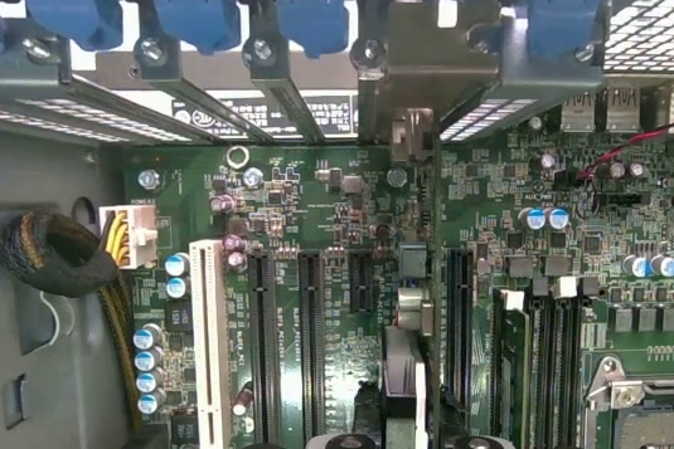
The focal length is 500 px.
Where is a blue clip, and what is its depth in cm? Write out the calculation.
Location: (314, 0)
Edges: (277, 7), (344, 4)
Size in the image = sqrt((344 - 277)^2 + (7 - 4)^2) = 67 px
True size ≈ 1.1 cm
Distance from the camera = focal length * true size / size in the image = 500 * 1.1 / 67 = 8.2 cm
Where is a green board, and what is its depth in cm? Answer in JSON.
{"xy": [320, 271], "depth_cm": 20.6}
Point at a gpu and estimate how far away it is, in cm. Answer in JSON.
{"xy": [403, 447], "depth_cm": 12.9}
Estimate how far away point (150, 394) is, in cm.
20.2
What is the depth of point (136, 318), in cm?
20.4
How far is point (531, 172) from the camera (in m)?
0.206
